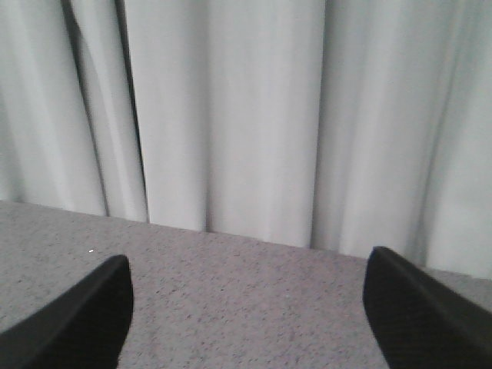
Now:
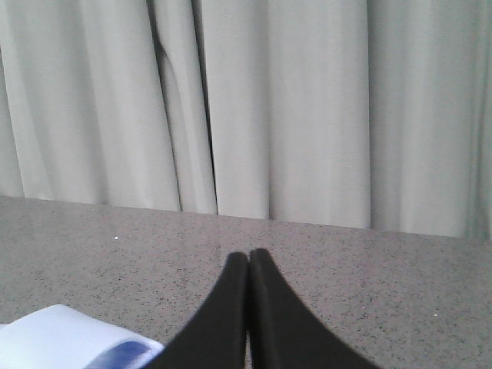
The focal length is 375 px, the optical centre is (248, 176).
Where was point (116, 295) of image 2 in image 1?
hidden
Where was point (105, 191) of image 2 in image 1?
[19, 186]
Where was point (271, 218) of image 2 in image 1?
[207, 230]
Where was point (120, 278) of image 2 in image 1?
hidden
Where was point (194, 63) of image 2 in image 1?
[114, 52]
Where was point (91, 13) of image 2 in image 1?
out of view
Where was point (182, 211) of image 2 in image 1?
[108, 217]
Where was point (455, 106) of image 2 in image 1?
[407, 129]
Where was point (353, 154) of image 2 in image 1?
[296, 171]
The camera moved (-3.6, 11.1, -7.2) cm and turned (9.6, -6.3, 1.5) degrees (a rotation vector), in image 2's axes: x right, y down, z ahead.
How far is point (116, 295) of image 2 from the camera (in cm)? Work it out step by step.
Same point in image 1: hidden, so can't triangulate
Estimated depth ≈ 45.9 cm
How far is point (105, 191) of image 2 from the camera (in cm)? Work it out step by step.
Same point in image 1: (19, 186)
Lens distortion: small
Corrected for the turn = (19, 186) rotated by (-9.6, 6.3, -1.5) degrees = (70, 253)
Shift in y = 253 - 191 = 62 px
Pixels from centre = 253 - 176 = 77 px
Depth = (focal length × move down - pixels from centre × move ahead) / shift = (375 × 11.1 - 77 × (-7.2)) / 62 = (4162.5 - (-554.4)) / 62 = 4716.9 / 62 = 76.1 cm
